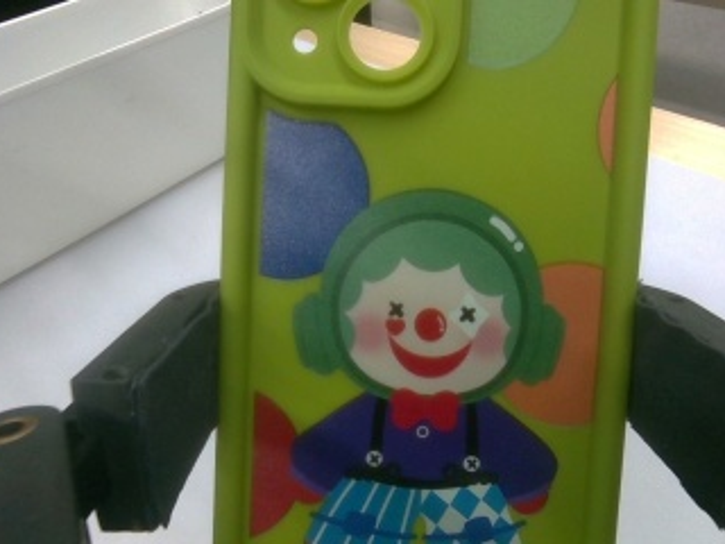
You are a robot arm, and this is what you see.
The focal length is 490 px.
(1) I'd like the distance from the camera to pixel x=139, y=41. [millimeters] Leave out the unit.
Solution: 264
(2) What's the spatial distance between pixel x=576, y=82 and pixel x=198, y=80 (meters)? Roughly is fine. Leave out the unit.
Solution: 0.27
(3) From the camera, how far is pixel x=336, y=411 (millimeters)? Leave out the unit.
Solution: 81
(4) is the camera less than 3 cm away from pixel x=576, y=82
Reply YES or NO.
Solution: NO
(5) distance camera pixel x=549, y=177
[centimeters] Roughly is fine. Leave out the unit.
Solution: 8
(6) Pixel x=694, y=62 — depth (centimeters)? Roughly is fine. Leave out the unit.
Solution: 172
